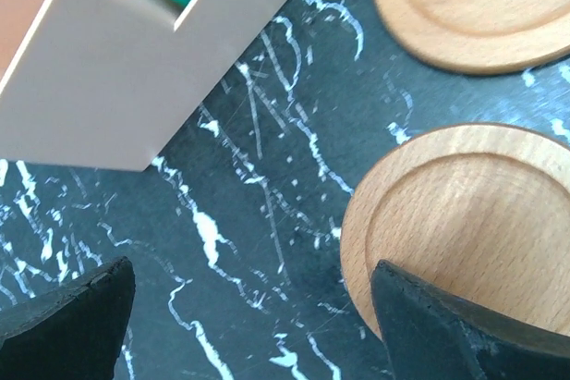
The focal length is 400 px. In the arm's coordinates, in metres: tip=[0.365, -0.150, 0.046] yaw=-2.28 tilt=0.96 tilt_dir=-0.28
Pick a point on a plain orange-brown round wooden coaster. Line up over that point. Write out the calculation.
Plain orange-brown round wooden coaster: pixel (494, 234)
Where the gripper would land: (290, 257)
Error right in the image ~ 0.078 m
Error up in the image ~ 0.013 m
Image right, in the arm's axes = (cos(yaw), sin(yaw)) = (cos(-2.28), sin(-2.28)) = (-0.651, -0.759)
Image up, in the arm's axes = (-sin(yaw), cos(yaw)) = (0.759, -0.651)
Move = error right * image right + error up * image up = 0.078 * (-0.651, -0.759) + 0.013 * (0.759, -0.651) = (-0.041, -0.068) m
Target = tip + move = (0.365, -0.150) + (-0.041, -0.068) = (0.324, -0.218) m
Length of the move = sqrt((-0.041)**2 + (-0.068)**2) = 0.079 m
Lined up to begin with (within 0.02 m)? 0.079 >= 0.02, so no
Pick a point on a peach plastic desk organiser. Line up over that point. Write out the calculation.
Peach plastic desk organiser: pixel (88, 77)
Where the gripper would land: (290, 257)
Error right in the image ~ -0.052 m
Error up in the image ~ 0.070 m
Image right, in the arm's axes = (cos(yaw), sin(yaw)) = (cos(-2.28), sin(-2.28)) = (-0.651, -0.759)
Image up, in the arm's axes = (-sin(yaw), cos(yaw)) = (0.759, -0.651)
Move = error right * image right + error up * image up = -0.052 * (-0.651, -0.759) + 0.070 * (0.759, -0.651) = (0.087, -0.006) m
Target = tip + move = (0.365, -0.150) + (0.087, -0.006) = (0.452, -0.156) m
Length of the move = sqrt(0.087**2 + (-0.006)**2) = 0.087 m
Lined up to begin with (within 0.02 m)? 0.087 >= 0.02, so no
